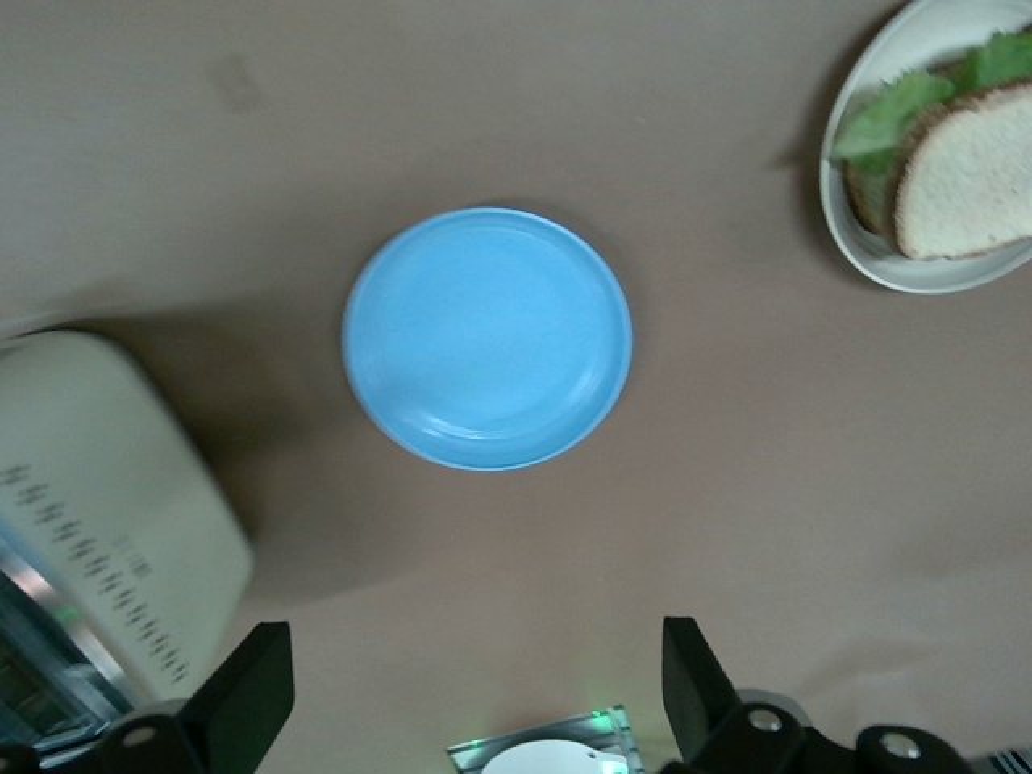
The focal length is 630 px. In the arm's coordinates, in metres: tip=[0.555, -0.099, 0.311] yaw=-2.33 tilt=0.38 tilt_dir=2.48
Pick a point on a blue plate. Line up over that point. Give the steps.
Blue plate: pixel (489, 321)
Going straight down, the gripper lands at: (487, 285)
Gap right in the picture: about 0.001 m
Gap up in the picture: about -0.027 m
Picture right, in the arm's axes = (cos(yaw), sin(yaw)) = (cos(-2.33), sin(-2.33)) = (-0.688, -0.725)
Picture up, in the arm's axes = (-sin(yaw), cos(yaw)) = (0.725, -0.688)
Move = gap right * picture right + gap up * picture up = 0.001 * (-0.688, -0.725) + (-0.027) * (0.725, -0.688) = (-0.020, 0.018) m
New position = tip + move = (0.555, -0.099) + (-0.020, 0.018) = (0.535, -0.081) m
Distance to move = sqrt((-0.020)^2 + 0.018^2) = 0.027 m
Lined up already (within 0.02 m)? 0.027 >= 0.02, so no
